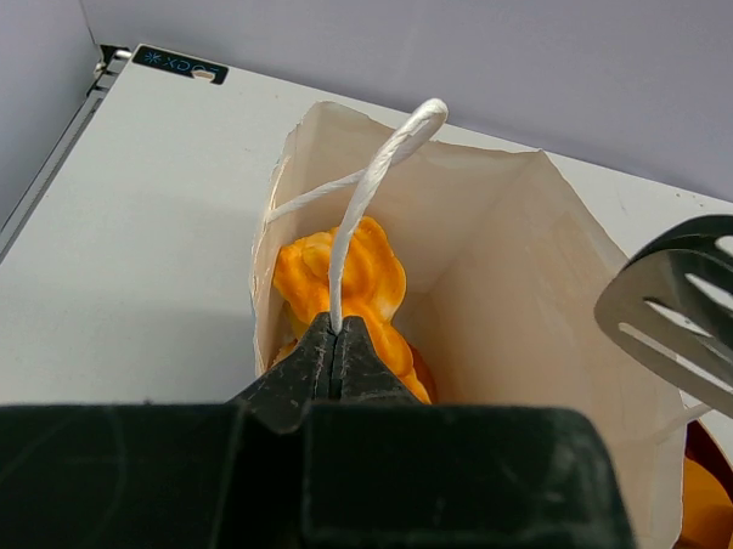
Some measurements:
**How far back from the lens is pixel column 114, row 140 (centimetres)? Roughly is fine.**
51 centimetres, roughly.

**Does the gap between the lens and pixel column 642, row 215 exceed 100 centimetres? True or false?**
False

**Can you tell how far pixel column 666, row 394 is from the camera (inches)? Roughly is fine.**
8 inches or so.

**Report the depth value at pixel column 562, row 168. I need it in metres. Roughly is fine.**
Around 0.64 metres.

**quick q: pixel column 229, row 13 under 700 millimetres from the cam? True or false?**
True

